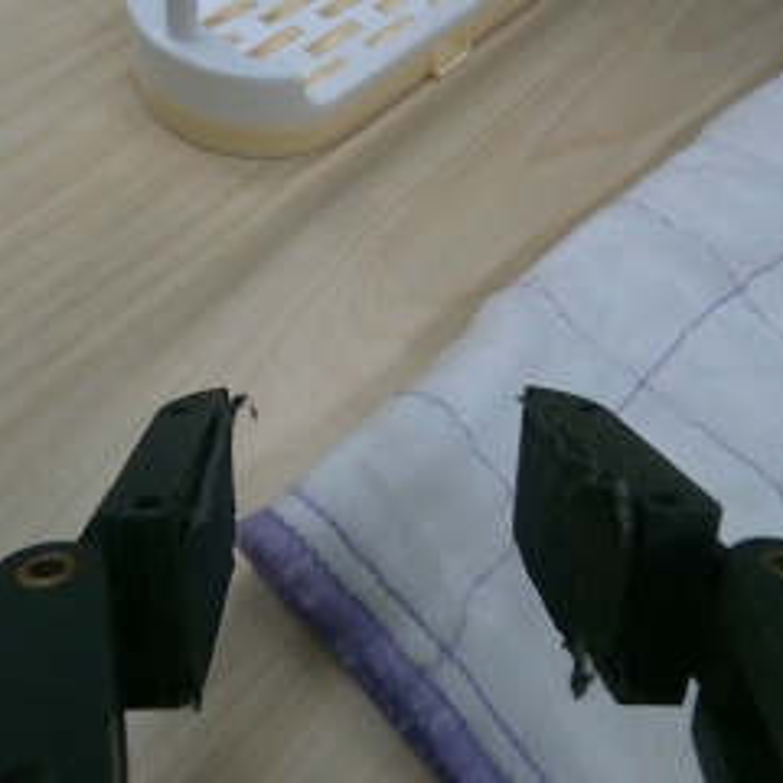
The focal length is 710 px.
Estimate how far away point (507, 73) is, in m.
0.222
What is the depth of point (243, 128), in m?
0.182
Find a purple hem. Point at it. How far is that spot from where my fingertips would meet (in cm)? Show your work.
Where the fingertips would meet: pixel (383, 438), depth ≈ 11.4 cm
Purple hem: pixel (291, 569), depth ≈ 13.2 cm
Forward = object depth − fingertip depth = 13.2 − 11.4 = 1.8 cm
Right of the fingertips ≈ -1.5 cm
Down from the fingertips ≈ 2.6 cm
Total distance = √(forward² + right² + down²) = √(1.8² + (-1.5)² + 2.6²) = 3.5 cm
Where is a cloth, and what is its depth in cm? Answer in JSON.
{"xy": [771, 305], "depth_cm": 18.2}
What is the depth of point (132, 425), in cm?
14.8
